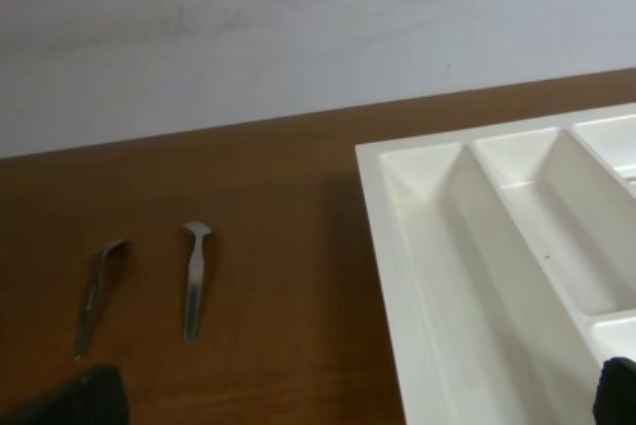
The metal utensil seen at (x=201, y=230) lies roughly 36 cm from the fingertips.
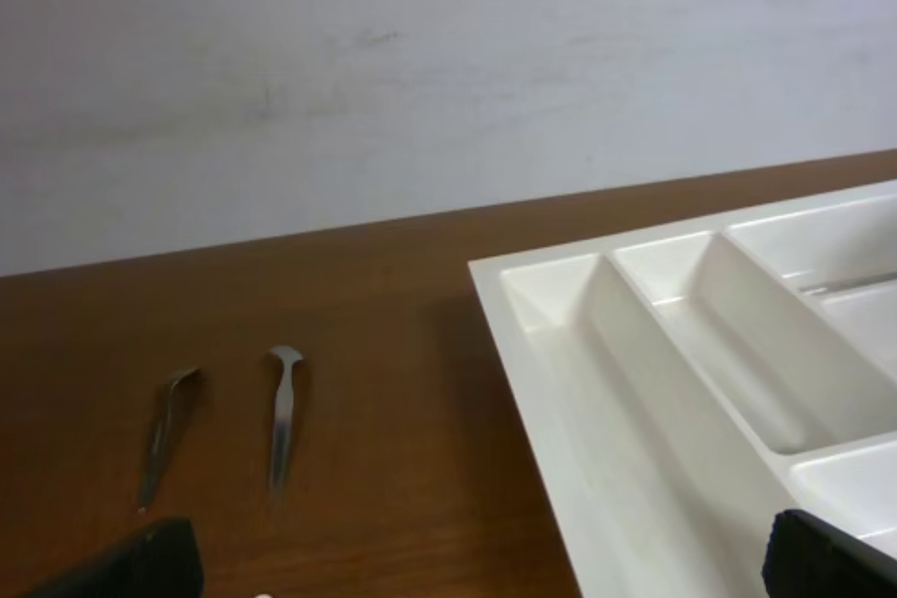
The metal utensil seen at (x=283, y=425) lies roughly 30 cm from the fingertips.
